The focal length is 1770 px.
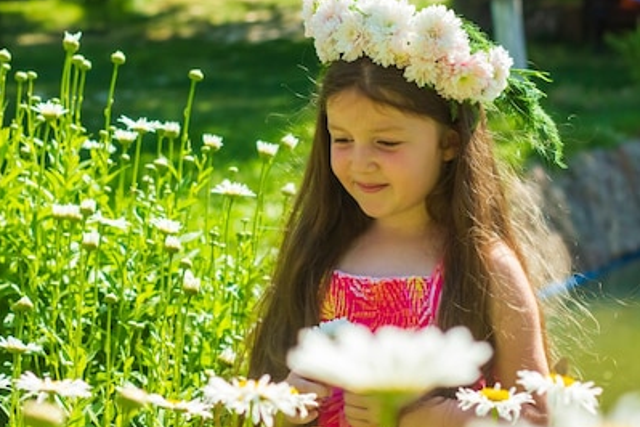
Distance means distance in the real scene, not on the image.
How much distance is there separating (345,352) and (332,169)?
7.11 feet

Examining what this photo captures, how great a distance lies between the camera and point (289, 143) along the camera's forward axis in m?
3.65

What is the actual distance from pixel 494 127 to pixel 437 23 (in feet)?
19.0

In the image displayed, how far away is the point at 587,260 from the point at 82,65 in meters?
5.65

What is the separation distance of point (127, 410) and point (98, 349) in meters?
1.62

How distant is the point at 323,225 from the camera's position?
341cm

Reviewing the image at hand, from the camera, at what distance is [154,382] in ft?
11.3

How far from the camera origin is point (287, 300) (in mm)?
3339

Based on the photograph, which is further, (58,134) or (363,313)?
(58,134)

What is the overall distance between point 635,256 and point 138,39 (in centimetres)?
557

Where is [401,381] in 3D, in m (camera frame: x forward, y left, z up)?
(1.07, -0.05, -0.10)

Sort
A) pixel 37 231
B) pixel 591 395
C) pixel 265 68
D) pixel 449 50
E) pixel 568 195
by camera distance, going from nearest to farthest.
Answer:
pixel 591 395
pixel 449 50
pixel 37 231
pixel 568 195
pixel 265 68

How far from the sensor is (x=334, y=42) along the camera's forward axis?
321 cm

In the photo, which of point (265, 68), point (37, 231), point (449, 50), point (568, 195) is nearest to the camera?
point (449, 50)

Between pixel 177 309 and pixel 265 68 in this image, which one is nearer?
pixel 177 309

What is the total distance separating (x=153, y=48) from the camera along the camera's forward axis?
13.5m

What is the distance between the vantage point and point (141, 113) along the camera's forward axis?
10.3 metres

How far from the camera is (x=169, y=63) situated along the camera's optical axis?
42.0 ft

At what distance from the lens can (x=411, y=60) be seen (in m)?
3.14

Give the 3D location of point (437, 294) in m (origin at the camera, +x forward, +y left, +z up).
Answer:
(3.20, -0.21, -0.15)

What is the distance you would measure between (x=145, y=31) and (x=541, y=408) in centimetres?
1193

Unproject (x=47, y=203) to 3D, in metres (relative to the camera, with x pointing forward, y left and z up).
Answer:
(3.85, 0.59, 0.02)

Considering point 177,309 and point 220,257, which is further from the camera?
point 220,257
